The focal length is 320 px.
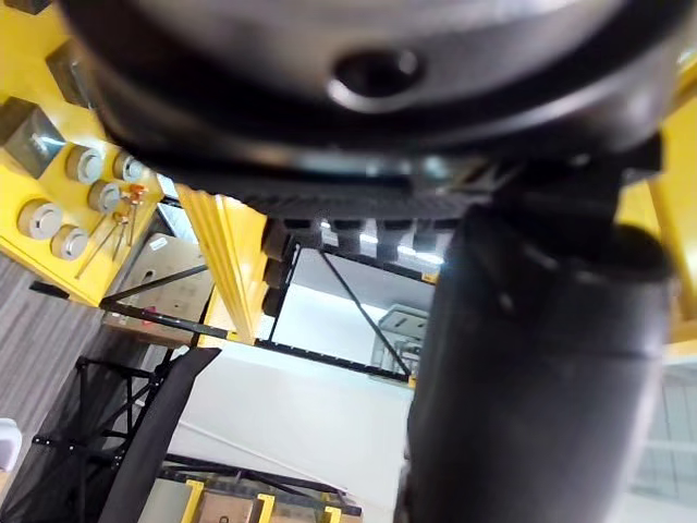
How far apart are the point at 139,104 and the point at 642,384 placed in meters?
0.078

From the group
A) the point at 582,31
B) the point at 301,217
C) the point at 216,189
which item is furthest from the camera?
the point at 301,217

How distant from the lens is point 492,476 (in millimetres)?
49

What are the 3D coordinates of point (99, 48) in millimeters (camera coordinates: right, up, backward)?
(-34, 30, -41)

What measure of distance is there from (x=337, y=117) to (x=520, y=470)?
0.190 feet

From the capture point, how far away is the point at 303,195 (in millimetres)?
63

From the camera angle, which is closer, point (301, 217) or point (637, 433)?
point (637, 433)

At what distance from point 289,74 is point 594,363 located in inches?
2.23

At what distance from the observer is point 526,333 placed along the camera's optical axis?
4.6 centimetres

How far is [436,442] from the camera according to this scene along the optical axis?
5.5 centimetres

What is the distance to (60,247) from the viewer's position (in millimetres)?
815

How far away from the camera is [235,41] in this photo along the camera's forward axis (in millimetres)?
41

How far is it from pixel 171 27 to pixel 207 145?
1.5 centimetres

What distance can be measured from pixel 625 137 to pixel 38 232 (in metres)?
1.042

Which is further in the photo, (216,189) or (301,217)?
(301,217)

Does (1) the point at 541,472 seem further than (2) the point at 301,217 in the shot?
No

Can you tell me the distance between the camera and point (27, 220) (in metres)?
0.703

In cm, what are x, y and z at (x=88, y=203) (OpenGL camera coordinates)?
(-74.5, 20.3, -87.5)

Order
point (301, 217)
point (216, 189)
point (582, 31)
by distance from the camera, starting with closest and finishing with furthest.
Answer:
point (582, 31) < point (216, 189) < point (301, 217)

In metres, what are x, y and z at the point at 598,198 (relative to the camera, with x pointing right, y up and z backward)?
(0.032, 0.011, -0.044)

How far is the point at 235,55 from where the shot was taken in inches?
1.69

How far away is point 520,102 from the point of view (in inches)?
1.73
